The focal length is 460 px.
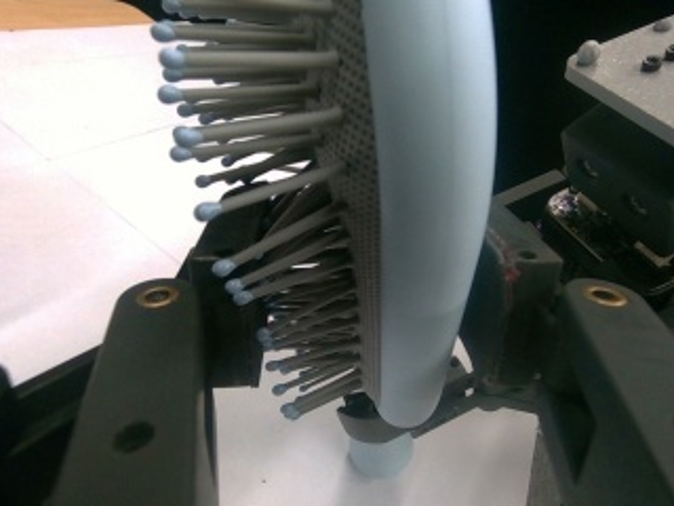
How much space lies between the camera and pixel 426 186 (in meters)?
0.06

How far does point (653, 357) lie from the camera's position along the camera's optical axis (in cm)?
6.3

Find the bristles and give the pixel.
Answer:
(253, 159)

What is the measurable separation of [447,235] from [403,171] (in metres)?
0.01

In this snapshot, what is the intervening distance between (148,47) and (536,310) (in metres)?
0.48

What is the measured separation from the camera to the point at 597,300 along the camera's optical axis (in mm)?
75

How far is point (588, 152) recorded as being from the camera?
0.14 metres

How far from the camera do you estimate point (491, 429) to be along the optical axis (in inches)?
10.96

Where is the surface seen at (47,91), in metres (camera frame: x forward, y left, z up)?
(0.332, 0.213, 0.119)

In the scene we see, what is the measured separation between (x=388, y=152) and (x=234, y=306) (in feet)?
0.13

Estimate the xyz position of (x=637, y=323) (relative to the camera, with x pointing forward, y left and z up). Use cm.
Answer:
(6.9, -4.6, -1.1)

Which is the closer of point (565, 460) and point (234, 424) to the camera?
point (565, 460)

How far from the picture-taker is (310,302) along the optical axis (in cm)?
9.0

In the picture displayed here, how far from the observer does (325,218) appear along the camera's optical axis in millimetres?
80

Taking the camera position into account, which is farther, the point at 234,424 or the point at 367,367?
the point at 234,424

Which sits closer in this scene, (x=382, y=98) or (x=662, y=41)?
(x=382, y=98)

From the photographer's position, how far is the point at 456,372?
143 mm
